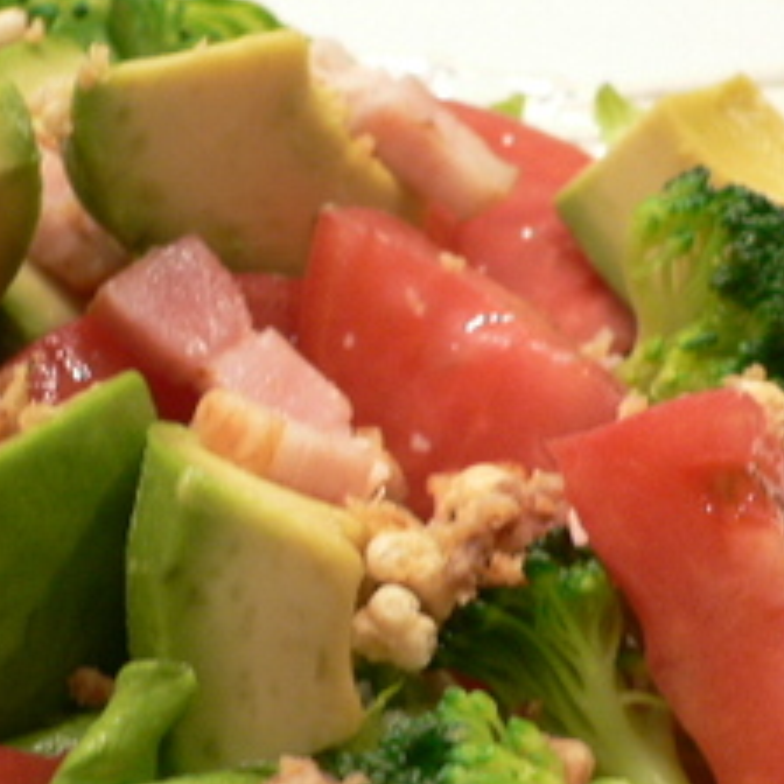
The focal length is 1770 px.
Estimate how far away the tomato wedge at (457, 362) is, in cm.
22.8
